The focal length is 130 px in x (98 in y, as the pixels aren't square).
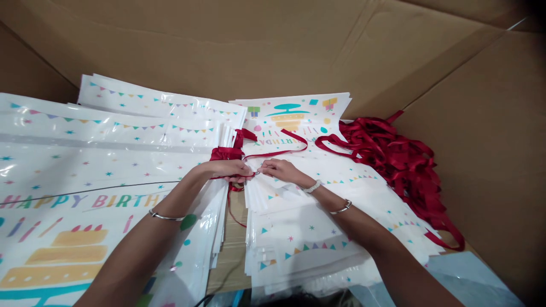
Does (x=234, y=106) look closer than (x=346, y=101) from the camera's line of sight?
Yes

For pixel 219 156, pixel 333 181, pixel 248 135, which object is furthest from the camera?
pixel 248 135

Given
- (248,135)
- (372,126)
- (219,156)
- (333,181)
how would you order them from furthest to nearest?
(372,126) > (248,135) > (333,181) > (219,156)

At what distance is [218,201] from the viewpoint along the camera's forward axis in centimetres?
31.4

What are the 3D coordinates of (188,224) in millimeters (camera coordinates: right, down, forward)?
(-172, 191, 276)

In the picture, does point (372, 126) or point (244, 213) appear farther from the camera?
point (372, 126)

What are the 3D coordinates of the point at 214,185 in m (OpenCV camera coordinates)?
(-0.142, 0.102, 0.331)

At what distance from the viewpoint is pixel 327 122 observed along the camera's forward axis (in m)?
0.553

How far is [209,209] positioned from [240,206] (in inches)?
2.80

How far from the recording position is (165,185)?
31.2cm

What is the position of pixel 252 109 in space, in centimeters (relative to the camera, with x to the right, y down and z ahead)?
(-7.0, -21.4, 48.3)

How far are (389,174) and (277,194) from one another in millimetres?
428

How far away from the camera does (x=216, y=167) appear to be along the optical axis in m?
0.270

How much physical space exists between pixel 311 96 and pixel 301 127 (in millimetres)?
145

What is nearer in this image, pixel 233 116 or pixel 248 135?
pixel 233 116

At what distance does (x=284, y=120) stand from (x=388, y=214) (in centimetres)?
49.3

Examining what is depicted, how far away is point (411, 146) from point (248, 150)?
56.4 cm

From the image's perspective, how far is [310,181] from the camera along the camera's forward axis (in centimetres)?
31.8

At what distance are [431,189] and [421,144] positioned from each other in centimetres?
20.2

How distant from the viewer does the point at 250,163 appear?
1.270 feet

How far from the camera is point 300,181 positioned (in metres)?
0.319

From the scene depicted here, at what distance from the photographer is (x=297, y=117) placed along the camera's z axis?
521 mm

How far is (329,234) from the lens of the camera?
28.6cm
